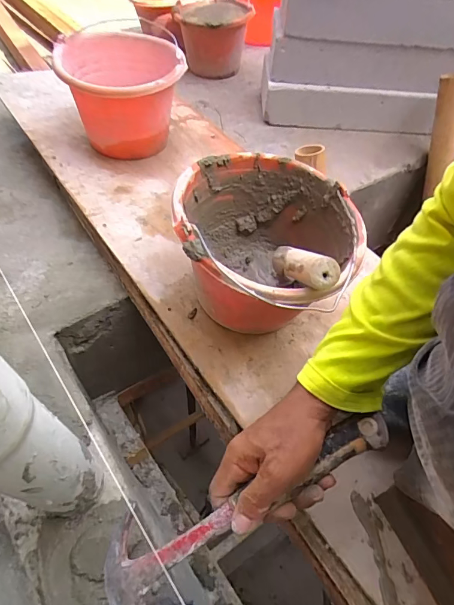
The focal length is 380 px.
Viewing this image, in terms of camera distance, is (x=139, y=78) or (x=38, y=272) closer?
(x=38, y=272)

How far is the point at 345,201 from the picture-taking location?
0.484m

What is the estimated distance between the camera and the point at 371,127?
3.333 feet

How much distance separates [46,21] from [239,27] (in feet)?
2.695

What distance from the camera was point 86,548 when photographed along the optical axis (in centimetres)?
42.5

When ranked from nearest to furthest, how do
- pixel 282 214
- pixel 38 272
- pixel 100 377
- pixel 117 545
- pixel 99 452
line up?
pixel 117 545, pixel 99 452, pixel 282 214, pixel 38 272, pixel 100 377

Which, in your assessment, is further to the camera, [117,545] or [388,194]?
[388,194]

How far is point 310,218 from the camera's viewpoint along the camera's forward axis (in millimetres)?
548

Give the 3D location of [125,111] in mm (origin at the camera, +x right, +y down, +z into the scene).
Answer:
(-178, -334, 674)

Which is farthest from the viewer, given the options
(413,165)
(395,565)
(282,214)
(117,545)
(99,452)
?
(413,165)

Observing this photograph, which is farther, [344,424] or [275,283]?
[275,283]

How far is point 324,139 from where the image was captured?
102.6 centimetres

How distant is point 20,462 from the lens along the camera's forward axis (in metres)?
0.299

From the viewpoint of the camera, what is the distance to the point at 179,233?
1.400 feet

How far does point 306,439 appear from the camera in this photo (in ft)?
1.033

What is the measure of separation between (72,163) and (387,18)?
0.732m

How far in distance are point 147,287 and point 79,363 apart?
26.7 cm

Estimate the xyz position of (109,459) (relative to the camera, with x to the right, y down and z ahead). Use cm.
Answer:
(-15.5, 20.9, 51.0)

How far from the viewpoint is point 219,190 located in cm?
55.5

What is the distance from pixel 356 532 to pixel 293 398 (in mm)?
187

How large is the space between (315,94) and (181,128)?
0.352 metres

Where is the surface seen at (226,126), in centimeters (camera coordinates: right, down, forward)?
(-0.1, -48.6, 106.3)

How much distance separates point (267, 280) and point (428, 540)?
0.346 metres
